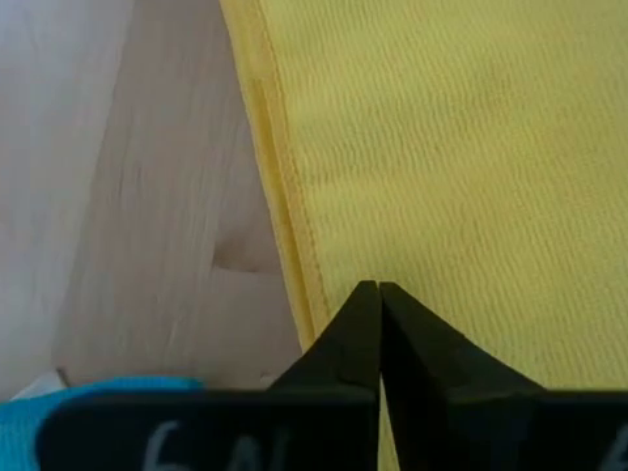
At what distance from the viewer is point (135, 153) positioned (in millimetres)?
145

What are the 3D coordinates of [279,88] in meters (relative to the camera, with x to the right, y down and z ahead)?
(-0.011, -0.046, 0.133)

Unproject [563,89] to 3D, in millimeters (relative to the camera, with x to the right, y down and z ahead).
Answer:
(75, -44, 121)

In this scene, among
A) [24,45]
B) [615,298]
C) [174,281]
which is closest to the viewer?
[615,298]

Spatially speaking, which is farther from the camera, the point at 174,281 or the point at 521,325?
the point at 174,281

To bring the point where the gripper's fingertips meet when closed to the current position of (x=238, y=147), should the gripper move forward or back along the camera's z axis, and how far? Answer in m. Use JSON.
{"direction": "forward", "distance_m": 0.031}

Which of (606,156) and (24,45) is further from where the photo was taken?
(24,45)

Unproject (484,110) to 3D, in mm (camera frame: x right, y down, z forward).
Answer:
(51, -37, 123)

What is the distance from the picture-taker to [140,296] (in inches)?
5.34

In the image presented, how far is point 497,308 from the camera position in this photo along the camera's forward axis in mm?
114

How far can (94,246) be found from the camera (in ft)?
0.465

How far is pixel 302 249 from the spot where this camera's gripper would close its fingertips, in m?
0.031

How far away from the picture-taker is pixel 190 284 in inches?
5.26

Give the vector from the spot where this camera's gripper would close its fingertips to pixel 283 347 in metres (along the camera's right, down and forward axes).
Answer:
(-0.027, 0.015, 0.017)

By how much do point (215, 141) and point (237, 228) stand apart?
0.100ft

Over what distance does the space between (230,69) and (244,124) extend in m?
0.021

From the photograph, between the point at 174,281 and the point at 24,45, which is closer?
the point at 174,281

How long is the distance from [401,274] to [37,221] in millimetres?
121

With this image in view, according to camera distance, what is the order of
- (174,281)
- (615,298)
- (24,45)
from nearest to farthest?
(615,298)
(174,281)
(24,45)

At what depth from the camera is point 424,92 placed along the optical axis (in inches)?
4.94

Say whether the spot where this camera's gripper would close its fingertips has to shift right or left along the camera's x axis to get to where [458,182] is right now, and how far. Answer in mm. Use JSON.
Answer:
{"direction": "right", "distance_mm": 24}

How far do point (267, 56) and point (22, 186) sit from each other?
9.5 cm

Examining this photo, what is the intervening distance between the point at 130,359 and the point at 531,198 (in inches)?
5.10

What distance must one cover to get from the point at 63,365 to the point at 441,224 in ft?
0.405

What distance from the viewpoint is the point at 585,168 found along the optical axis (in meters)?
0.118

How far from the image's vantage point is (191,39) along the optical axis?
0.149 metres

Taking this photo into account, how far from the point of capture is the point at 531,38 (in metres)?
0.124
